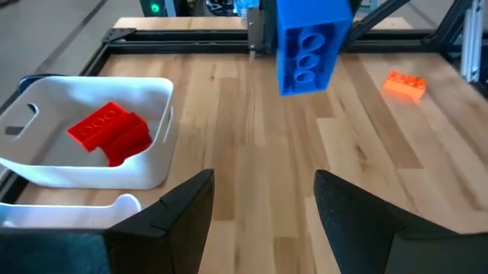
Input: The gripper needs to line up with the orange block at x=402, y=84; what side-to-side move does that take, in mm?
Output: 270 mm to the right
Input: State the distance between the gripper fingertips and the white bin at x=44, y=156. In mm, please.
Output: about 368 mm
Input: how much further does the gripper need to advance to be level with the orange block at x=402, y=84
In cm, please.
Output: about 35 cm
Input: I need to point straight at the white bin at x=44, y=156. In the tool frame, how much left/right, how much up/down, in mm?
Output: 289 mm to the left; 82 mm down
